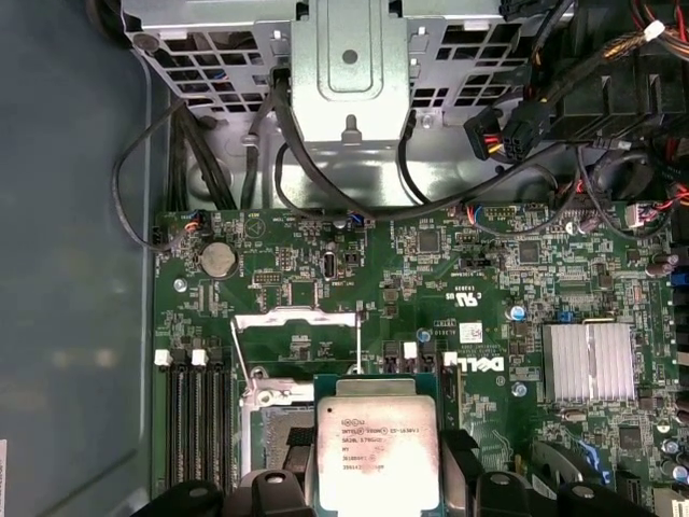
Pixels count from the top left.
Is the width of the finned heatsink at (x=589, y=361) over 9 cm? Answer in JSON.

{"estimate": false}

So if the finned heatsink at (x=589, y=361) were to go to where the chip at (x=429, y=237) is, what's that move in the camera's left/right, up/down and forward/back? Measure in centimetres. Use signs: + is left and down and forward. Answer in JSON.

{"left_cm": 8, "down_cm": -7, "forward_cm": 2}

